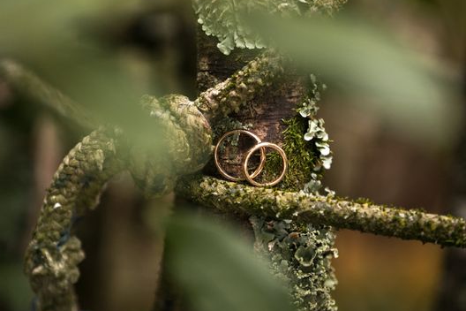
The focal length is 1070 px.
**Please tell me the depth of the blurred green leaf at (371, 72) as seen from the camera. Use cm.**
approximately 27.8 centimeters

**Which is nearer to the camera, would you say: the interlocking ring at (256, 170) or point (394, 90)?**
point (394, 90)

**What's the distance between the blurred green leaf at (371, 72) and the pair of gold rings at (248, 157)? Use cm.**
approximately 17.8 centimeters

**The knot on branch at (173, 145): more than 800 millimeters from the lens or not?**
no

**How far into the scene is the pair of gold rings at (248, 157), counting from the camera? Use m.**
approximately 0.451 meters

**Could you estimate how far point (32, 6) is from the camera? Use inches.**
approximately 11.4 inches

